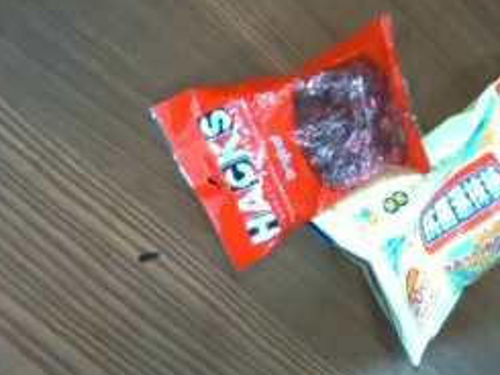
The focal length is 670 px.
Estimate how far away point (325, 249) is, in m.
0.466
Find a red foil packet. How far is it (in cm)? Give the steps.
Pixel: (278, 139)
Opposite edges: (193, 190), (404, 81)
Apparent size = √((404 - 193)² + (190 - 81)²) = 237 px
True size ≈ 15.6 cm
Depth = focal length · true size / apparent size = 670 · 15.6 / 237 = 44.1 cm
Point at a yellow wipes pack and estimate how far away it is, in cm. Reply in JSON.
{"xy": [433, 225], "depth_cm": 47.1}
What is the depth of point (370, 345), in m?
0.491
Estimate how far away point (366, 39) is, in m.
0.435
